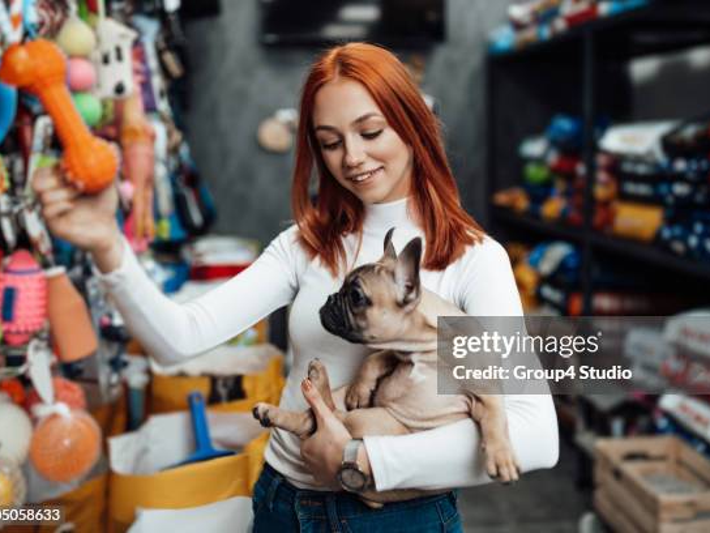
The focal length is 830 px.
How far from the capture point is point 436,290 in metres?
0.98

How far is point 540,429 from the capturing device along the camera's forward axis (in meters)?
0.90

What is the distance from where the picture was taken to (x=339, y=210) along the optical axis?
1066 mm

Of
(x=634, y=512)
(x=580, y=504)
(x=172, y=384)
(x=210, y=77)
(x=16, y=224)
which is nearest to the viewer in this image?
(x=16, y=224)

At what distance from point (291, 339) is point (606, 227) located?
2.62 m

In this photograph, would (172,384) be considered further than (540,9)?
No

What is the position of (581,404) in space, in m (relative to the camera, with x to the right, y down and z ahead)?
(0.99, 0.60, 3.63)

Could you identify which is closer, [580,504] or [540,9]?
[580,504]

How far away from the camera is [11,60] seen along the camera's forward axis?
4.25 ft

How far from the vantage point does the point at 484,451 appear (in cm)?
81

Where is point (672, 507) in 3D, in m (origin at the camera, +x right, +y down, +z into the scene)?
(0.92, 0.70, 2.40)

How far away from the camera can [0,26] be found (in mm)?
1315

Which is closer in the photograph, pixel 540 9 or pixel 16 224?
pixel 16 224

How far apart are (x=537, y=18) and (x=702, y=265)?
190 cm

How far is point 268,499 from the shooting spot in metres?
1.11

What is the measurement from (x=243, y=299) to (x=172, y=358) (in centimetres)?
13

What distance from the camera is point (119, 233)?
0.91m

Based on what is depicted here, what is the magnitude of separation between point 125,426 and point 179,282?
2.82 ft

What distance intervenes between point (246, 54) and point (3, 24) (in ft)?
11.5

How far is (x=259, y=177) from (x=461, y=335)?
4085mm

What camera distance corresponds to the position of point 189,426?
1.83m

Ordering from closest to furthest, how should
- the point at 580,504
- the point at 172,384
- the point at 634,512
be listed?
the point at 172,384, the point at 634,512, the point at 580,504

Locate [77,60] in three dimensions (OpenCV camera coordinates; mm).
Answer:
(-565, -419, 1699)
